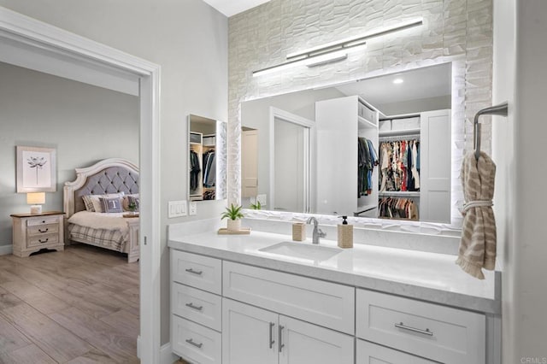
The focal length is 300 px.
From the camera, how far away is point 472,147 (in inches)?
62.4

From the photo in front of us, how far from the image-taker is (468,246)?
98 cm

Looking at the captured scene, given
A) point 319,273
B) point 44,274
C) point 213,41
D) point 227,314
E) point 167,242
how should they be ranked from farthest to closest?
1. point 44,274
2. point 213,41
3. point 167,242
4. point 227,314
5. point 319,273

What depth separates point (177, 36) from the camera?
6.93 feet

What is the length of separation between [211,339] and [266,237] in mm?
740

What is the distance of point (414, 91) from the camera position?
1.78 m

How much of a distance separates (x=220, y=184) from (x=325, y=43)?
4.42 feet

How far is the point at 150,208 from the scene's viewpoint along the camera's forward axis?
1952 mm

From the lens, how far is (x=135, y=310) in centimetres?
291

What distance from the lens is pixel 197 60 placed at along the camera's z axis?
2.27m

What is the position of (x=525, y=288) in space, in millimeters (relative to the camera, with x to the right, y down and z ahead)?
(545, 231, 646)

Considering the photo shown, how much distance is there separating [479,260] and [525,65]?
590 millimetres

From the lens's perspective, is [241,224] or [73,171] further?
[73,171]

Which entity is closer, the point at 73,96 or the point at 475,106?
the point at 475,106

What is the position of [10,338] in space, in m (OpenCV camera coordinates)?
(-2.09, 1.24, 2.36)

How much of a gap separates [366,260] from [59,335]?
2536 millimetres

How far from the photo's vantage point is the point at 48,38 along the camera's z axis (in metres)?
1.46

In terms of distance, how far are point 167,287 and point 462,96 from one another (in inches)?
85.2

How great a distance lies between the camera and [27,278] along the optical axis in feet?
12.7

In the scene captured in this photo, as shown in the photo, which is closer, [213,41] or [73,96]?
[213,41]

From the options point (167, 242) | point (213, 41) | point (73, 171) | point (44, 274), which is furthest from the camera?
point (73, 171)

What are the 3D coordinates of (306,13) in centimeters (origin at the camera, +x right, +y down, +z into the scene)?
(24, -121, 214)

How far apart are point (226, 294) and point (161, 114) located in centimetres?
123
